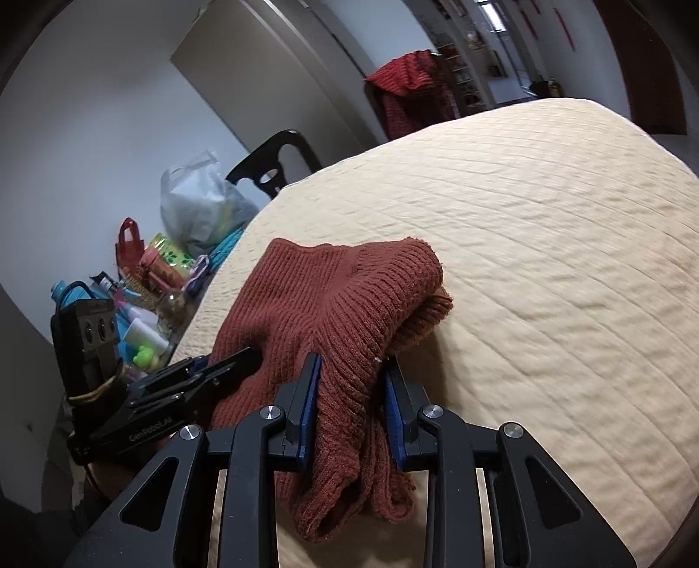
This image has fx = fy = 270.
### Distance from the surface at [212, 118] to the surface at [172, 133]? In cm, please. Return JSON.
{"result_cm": 26.1}

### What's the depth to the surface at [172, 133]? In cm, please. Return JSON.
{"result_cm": 86.3}

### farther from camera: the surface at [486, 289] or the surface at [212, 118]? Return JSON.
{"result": "surface at [212, 118]"}

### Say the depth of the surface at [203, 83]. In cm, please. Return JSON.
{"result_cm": 90.2}

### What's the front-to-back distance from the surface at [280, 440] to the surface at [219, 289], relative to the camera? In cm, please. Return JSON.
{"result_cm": 45.2}

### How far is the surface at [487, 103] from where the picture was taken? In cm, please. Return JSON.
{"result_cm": 221.0}

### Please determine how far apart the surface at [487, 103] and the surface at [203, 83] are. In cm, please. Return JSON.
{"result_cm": 289.8}

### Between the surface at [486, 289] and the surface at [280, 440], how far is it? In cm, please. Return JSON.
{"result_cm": 17.3}

